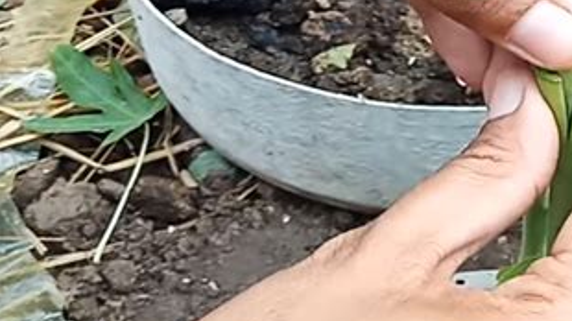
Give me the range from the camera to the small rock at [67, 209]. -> around 103.0 cm
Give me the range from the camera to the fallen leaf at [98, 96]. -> around 105.8 cm
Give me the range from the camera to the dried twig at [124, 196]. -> around 103.4 cm
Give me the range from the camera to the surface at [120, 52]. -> around 110.1 cm
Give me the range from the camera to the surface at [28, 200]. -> around 103.9 cm
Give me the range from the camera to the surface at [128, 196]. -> around 103.6 cm
